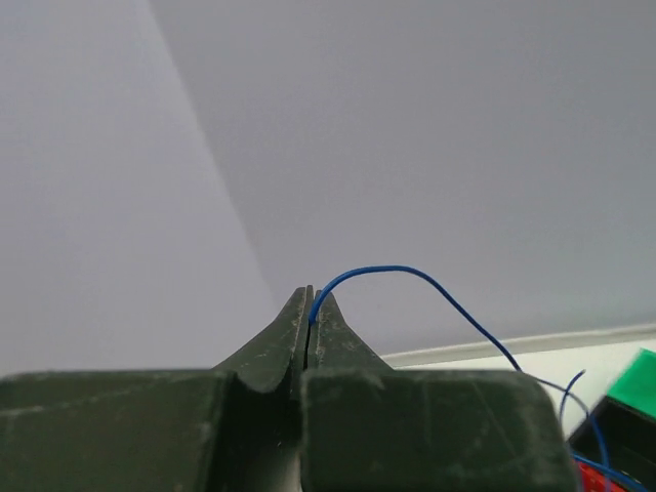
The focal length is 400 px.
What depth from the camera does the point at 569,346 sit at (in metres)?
0.746

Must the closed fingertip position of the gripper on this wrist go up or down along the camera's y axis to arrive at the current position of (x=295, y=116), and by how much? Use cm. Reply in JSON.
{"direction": "up", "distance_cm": 22.6}

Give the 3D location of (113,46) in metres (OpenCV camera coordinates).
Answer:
(-0.291, -0.274, 0.530)

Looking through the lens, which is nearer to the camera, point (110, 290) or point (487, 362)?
point (110, 290)

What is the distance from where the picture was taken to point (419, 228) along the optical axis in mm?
708

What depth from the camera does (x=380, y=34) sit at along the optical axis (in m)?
0.549

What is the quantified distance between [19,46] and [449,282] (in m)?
0.730

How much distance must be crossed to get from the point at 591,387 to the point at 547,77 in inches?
19.67

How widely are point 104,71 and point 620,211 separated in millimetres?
813

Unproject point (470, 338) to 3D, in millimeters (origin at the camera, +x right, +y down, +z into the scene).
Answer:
(291, 181, 831)

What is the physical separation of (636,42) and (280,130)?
508 mm

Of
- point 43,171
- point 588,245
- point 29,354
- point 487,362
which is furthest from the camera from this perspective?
point 487,362

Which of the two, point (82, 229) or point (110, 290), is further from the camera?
point (110, 290)

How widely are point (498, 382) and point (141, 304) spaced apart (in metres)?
0.690

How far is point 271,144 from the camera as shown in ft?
2.128

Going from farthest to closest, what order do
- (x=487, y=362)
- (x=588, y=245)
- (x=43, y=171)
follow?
(x=487, y=362), (x=588, y=245), (x=43, y=171)

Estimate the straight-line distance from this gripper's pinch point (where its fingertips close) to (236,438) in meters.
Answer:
0.106

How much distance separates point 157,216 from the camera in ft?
2.043

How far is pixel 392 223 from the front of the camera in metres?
0.708

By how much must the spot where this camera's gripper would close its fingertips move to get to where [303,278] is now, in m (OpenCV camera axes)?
(-0.047, 0.036, 0.641)

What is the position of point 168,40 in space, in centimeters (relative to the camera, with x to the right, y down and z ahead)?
(-23.5, -30.6, 57.5)

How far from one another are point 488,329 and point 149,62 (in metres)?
0.765

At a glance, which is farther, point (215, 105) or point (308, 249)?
point (308, 249)

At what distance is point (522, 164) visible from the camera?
0.633 meters

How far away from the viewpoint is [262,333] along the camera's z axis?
97mm

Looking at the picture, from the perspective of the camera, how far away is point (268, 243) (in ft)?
2.470

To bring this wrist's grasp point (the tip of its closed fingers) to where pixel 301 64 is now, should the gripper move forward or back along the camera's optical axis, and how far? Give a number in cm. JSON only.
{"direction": "forward", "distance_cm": 42.9}
